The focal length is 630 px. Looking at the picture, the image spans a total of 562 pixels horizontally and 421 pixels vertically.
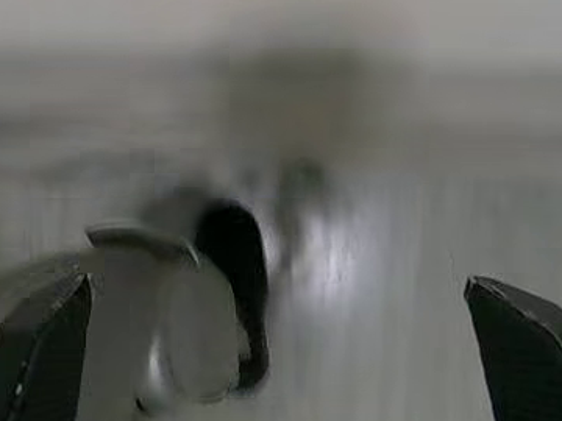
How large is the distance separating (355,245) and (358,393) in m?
0.15

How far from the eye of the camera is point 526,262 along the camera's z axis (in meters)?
0.66

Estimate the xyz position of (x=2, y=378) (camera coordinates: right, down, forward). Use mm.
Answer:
(-35, 21, 76)

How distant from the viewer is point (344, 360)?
0.66m

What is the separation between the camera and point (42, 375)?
82 millimetres

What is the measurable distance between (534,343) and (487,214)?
592 mm

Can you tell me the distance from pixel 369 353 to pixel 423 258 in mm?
112

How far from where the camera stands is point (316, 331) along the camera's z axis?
65.8cm

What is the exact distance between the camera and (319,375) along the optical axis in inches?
26.39

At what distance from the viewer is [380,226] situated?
658mm

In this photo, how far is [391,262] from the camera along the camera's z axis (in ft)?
2.15

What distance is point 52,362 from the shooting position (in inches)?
3.42

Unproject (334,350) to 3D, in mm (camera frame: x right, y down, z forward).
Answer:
(54, 143, 658)

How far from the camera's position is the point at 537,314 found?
0.10m

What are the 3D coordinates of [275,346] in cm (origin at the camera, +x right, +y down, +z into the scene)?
(-0.7, 14.4, 67.4)

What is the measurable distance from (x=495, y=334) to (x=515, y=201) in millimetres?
589
